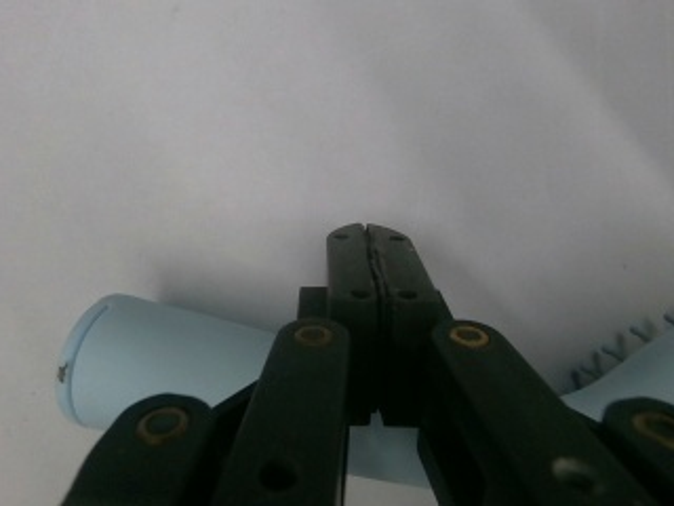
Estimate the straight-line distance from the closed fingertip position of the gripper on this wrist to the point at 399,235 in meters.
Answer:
0.017

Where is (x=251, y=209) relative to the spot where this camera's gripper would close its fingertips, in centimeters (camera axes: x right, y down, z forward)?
(-2.9, -2.0, 0.9)

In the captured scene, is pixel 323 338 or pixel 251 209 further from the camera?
pixel 251 209

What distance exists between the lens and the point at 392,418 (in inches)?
3.27

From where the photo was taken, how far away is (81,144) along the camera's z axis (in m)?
0.126

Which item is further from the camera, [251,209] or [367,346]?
[251,209]

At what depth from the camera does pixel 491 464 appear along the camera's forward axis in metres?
0.054

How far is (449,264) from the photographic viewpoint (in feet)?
0.382

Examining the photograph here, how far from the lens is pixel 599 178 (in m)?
0.114

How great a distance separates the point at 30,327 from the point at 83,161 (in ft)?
0.161

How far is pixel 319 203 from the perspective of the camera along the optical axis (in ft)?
0.394

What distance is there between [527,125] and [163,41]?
10.1 centimetres

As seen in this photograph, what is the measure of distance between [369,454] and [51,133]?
0.396 ft

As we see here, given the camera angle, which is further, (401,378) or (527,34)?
(527,34)

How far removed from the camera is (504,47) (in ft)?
0.385

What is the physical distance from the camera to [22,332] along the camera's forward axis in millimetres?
126

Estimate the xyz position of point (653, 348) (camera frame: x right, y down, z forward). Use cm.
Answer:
(6.9, 2.1, 10.0)

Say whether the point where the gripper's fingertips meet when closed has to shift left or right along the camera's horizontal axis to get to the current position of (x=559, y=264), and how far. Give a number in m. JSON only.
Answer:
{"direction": "right", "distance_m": 0.048}

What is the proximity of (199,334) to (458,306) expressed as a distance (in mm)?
63

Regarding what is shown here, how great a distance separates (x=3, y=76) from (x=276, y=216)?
0.091 meters

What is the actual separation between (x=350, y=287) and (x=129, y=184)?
0.252 feet

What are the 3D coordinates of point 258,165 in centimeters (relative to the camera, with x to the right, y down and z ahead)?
(-2.1, -2.3, 12.2)

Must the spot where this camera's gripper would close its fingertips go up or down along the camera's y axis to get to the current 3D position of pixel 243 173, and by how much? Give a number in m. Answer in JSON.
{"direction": "up", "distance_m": 0.030}

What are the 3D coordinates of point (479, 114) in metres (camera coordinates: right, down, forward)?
(0.036, -0.035, 0.117)

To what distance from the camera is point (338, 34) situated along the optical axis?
12.1 centimetres
